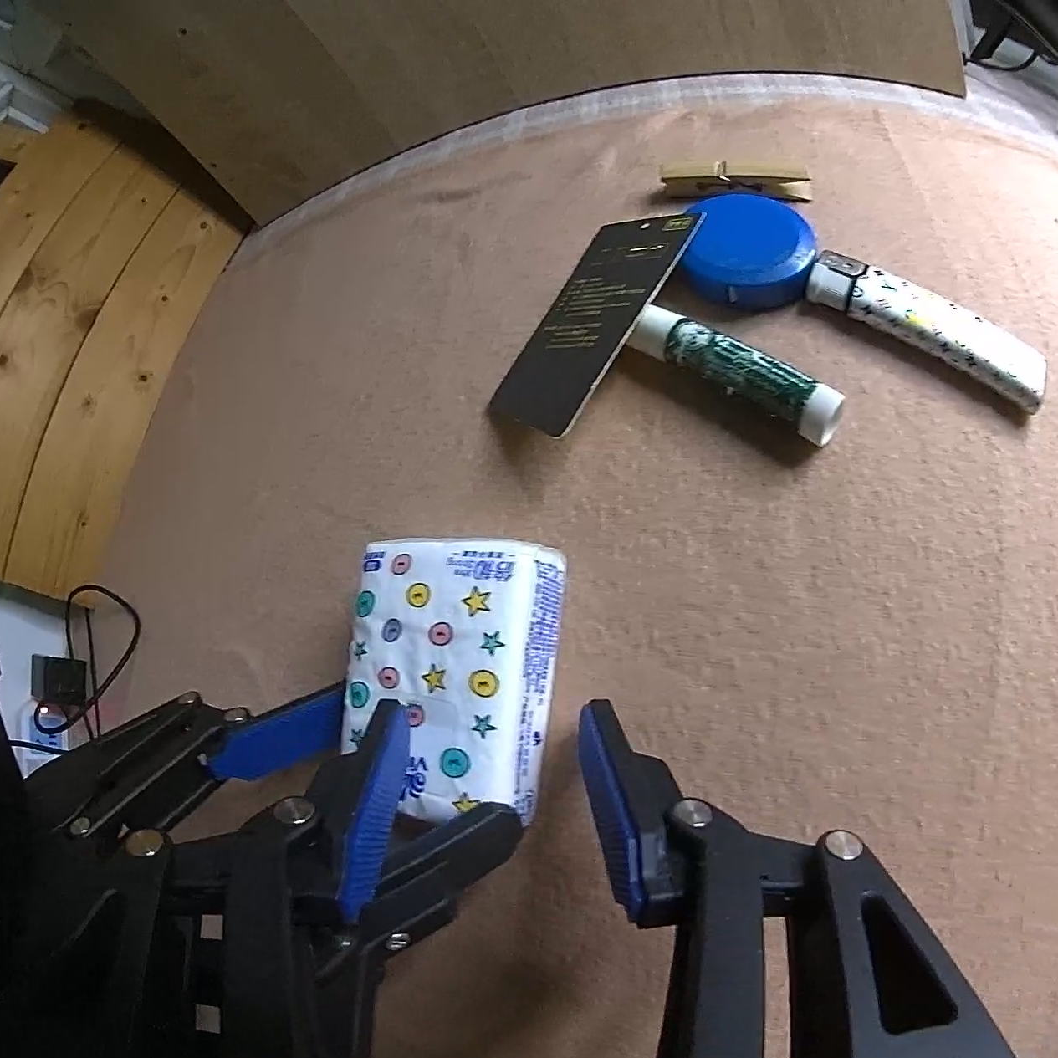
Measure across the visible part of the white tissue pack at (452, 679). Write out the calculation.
True size ≈ 5.6 cm
Opposite edges: (347, 668), (552, 690)
Size in pixels = √((552 − 347)² + (690 − 668)²) = 206 px
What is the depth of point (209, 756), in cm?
12.8
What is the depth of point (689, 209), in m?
0.14
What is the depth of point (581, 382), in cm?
13.4
